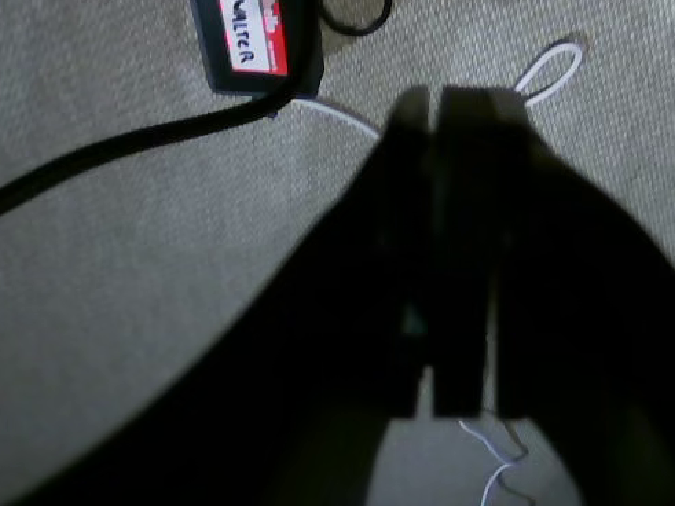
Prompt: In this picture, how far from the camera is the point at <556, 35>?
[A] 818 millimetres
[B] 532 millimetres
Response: B

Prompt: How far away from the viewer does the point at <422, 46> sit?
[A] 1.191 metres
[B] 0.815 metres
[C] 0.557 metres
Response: C

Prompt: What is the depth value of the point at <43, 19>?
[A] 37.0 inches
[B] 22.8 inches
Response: B

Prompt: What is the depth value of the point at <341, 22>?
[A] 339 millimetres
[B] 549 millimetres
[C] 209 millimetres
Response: B

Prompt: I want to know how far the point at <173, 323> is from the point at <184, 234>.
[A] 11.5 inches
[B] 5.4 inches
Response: B

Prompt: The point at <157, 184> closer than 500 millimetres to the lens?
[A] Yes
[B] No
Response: B

